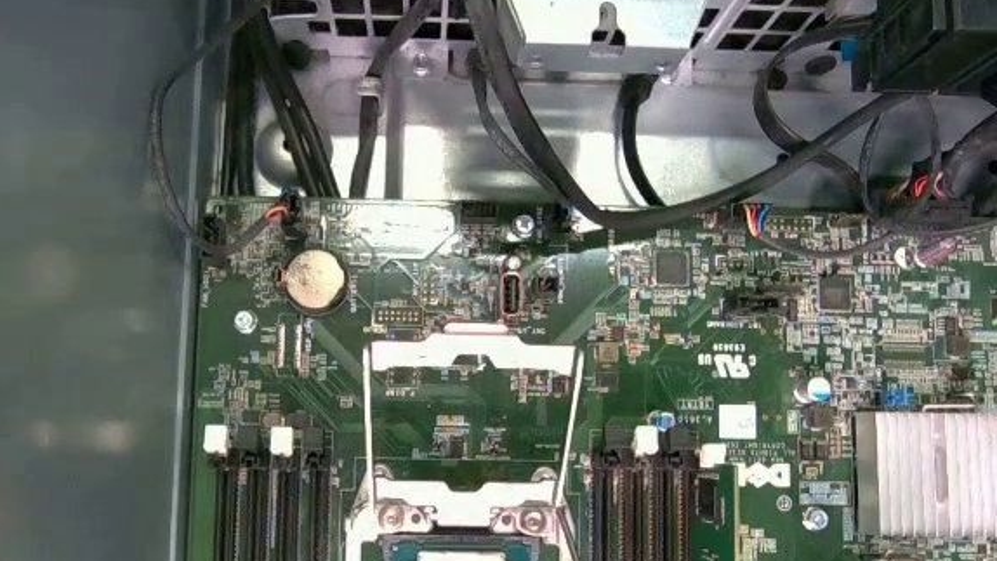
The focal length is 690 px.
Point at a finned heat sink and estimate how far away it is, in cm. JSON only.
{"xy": [928, 475], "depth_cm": 22.6}
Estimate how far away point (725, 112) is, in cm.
25.9
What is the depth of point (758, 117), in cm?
23.5
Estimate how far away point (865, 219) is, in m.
0.24
